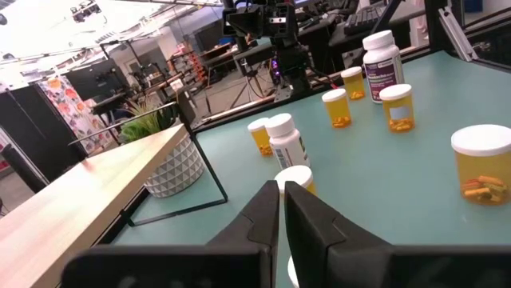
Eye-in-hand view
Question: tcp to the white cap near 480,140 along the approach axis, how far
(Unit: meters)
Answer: 0.127

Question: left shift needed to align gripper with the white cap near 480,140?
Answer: No.

